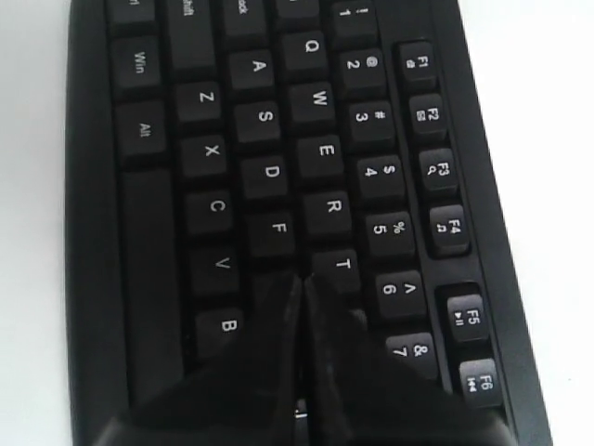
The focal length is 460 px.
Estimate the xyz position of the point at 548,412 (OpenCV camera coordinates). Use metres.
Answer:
(0.085, 0.070, 0.155)

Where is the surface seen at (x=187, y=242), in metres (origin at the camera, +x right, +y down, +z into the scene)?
(-0.035, 0.012, 0.145)

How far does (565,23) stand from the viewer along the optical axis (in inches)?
7.08

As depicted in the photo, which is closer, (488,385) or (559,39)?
(488,385)

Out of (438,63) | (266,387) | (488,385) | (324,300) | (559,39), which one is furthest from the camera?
(559,39)

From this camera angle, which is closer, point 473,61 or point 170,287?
point 170,287

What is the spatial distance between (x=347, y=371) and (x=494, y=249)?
0.308ft

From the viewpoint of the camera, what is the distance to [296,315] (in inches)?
3.73

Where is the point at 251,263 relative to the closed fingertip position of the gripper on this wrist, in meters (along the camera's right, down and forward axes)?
(-0.016, -0.015, 0.023)

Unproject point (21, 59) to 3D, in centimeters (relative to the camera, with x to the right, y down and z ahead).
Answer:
(-10.2, -5.3, 17.1)

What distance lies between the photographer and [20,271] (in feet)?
0.52

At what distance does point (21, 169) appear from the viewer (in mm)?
164

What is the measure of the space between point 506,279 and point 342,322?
0.08 meters

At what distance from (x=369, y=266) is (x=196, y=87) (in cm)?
8.1

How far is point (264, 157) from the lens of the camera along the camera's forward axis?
0.486ft

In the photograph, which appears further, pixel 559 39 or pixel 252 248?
pixel 559 39

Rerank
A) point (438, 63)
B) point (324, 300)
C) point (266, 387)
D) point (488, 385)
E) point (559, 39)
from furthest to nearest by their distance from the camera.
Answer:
point (559, 39)
point (438, 63)
point (488, 385)
point (324, 300)
point (266, 387)

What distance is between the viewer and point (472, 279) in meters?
0.14

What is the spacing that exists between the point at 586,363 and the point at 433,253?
70mm

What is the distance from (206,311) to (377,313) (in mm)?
52

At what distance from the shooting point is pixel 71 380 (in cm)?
14.4

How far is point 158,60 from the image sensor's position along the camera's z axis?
154 millimetres

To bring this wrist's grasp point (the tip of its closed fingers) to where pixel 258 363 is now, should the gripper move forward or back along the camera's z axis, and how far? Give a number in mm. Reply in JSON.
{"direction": "back", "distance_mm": 46}

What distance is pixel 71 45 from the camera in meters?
0.16

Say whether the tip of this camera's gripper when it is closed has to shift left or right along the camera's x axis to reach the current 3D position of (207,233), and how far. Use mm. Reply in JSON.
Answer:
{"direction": "left", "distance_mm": 30}

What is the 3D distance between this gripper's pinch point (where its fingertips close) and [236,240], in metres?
0.04

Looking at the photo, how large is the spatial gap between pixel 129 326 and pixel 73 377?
2.5cm
